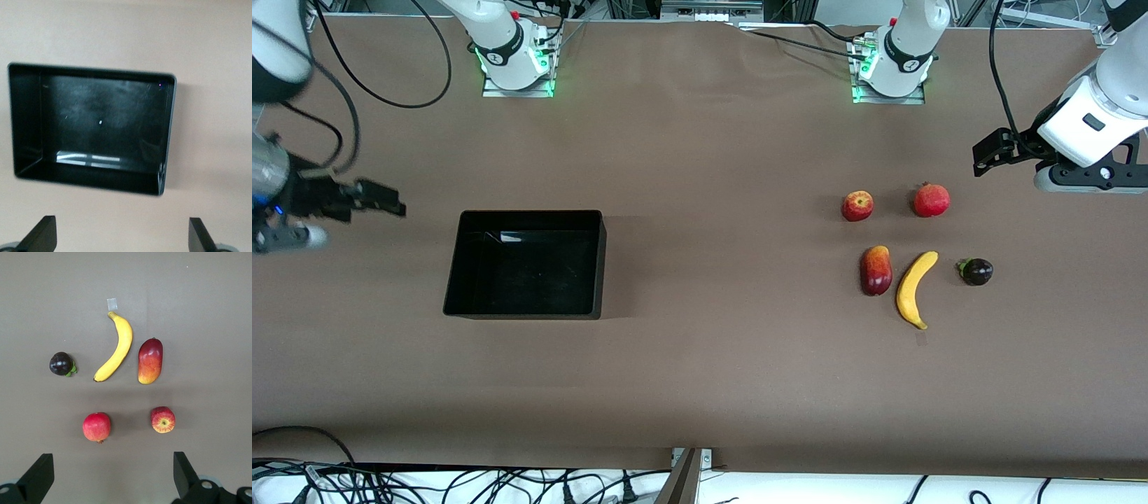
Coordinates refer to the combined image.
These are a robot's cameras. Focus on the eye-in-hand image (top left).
I'm trying to aim at the whole box at (92, 133) — tell me the sideways and up/down shift. Give it in millimetres.
Answer: Left: 97 mm, then up: 33 mm
Please tell me the depth of the whole box at (92, 133) as seen from the camera. Give it in millimetres.
Answer: 532 mm
